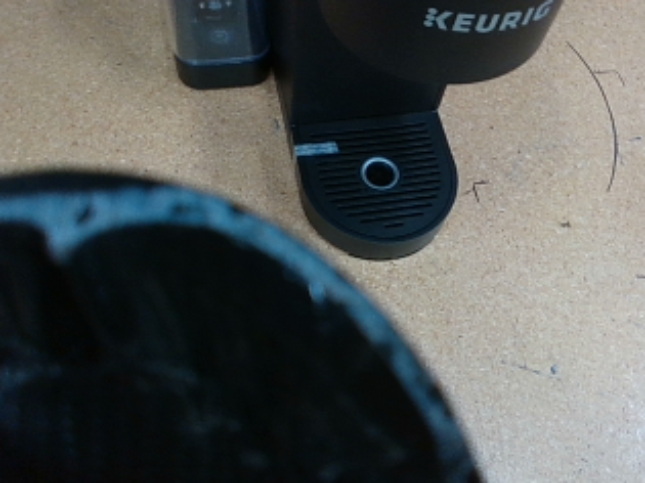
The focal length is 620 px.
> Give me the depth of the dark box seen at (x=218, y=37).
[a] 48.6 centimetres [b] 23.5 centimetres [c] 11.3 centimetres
a
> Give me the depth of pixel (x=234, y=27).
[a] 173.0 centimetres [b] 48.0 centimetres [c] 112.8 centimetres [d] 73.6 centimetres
b
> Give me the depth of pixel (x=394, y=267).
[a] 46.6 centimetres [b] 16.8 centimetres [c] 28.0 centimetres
a
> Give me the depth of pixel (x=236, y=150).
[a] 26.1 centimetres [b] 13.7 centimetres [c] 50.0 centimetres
c
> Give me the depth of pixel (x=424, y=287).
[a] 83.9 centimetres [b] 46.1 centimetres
b
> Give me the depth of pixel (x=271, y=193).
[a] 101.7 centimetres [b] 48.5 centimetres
b
